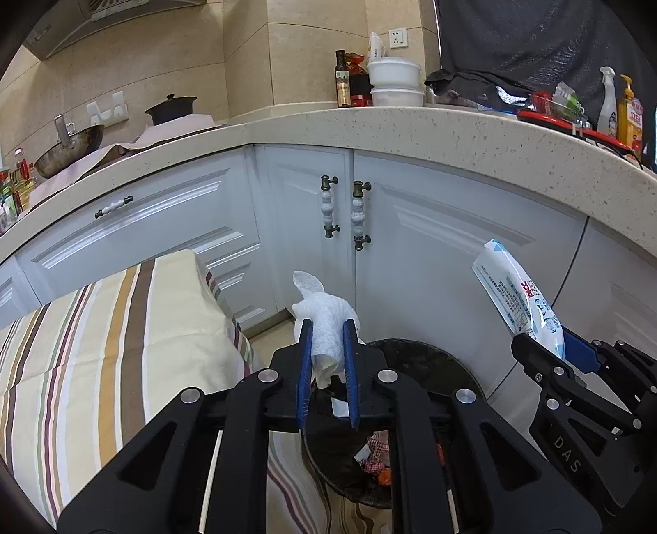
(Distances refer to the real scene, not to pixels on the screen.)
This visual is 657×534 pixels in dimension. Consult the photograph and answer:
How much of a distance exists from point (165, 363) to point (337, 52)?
91.6 centimetres

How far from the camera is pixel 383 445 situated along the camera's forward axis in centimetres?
31.4

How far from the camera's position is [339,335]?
118 millimetres

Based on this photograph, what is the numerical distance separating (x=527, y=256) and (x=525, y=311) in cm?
13.5

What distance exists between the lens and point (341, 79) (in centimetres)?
66.5

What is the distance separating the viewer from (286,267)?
0.790 m

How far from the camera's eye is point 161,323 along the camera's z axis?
0.752 ft

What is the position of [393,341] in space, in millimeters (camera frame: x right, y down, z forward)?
(107, 127, 400)

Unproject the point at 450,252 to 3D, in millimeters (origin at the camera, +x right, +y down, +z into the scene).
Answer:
(158, -17, 306)

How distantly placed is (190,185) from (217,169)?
87mm

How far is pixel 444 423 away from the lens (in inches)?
2.36

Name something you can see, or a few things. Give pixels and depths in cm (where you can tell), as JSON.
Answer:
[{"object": "oil bottle", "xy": [342, 80], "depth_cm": 66.6}, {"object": "black pot", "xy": [171, 109], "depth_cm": 61.3}, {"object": "striped cloth", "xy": [103, 329]}, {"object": "wok", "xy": [70, 148]}, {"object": "speckled stone counter", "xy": [411, 123], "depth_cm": 23.9}]

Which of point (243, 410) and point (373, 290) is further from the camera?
point (373, 290)

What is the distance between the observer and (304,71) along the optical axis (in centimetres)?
67.1

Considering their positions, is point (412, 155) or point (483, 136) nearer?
point (483, 136)

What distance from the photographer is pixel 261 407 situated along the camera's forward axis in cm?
6.4

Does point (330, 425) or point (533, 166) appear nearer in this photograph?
point (533, 166)

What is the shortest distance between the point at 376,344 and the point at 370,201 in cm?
23.3
